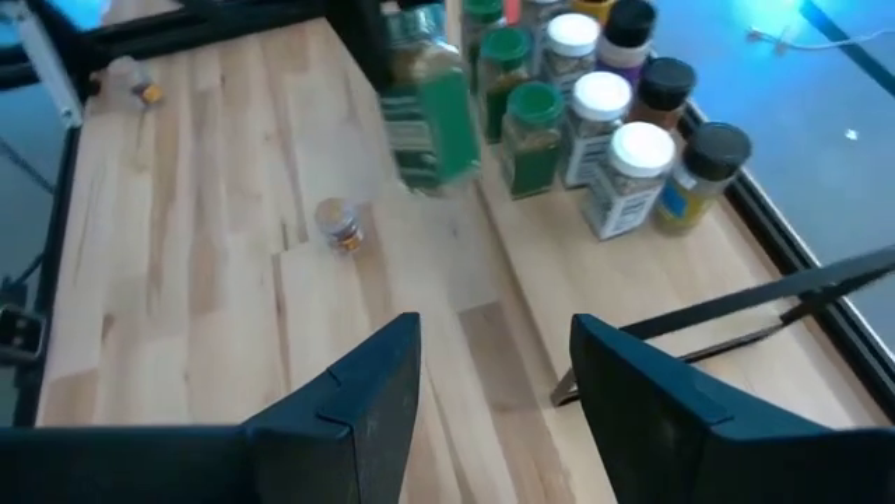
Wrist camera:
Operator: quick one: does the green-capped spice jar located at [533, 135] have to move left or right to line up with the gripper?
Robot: left
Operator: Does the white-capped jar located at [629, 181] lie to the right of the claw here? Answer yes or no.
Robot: yes
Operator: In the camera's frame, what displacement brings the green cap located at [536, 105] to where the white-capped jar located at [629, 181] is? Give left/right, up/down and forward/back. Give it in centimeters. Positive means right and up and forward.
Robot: +6.8, -6.5, -2.1
